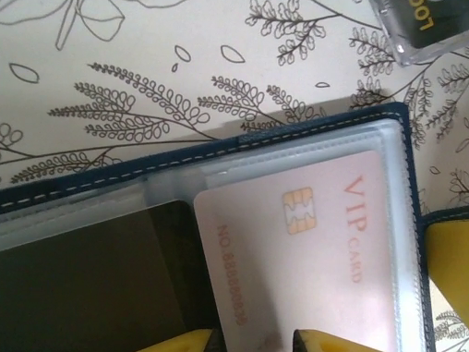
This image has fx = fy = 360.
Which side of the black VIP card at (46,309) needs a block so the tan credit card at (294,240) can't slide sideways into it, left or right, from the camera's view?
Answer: right
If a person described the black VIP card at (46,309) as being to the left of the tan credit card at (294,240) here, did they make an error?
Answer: no
